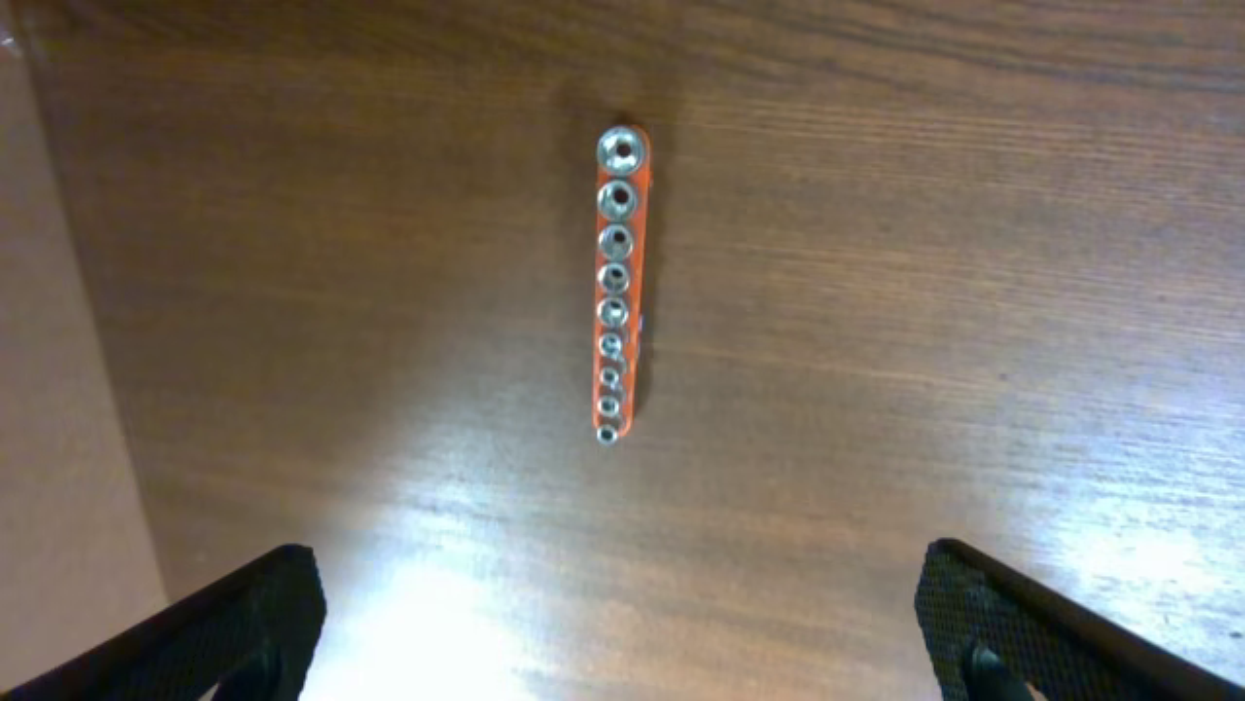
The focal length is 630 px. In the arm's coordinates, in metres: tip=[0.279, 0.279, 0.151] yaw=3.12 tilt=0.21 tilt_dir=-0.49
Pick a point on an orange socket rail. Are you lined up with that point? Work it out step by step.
Orange socket rail: pixel (625, 148)
Where the gripper would land: (702, 294)
Offset right in the picture: about -0.027 m
Offset up in the picture: about 0.053 m
Picture right, in the arm's axes = (cos(yaw), sin(yaw)) = (cos(3.12), sin(3.12)) = (-1.000, 0.022)
Picture up, in the arm's axes = (-sin(yaw), cos(yaw)) = (-0.022, -1.000)
Move = offset right * picture right + offset up * picture up = -0.027 * (-1.000, 0.022) + 0.053 * (-0.022, -1.000) = (0.026, -0.054) m
New position = tip + move = (0.279, 0.279) + (0.026, -0.054) = (0.305, 0.225) m
Length of the move = sqrt(0.026^2 + (-0.054)^2) = 0.060 m
Lined up (within 0.02 m)? 0.060 >= 0.02, so no
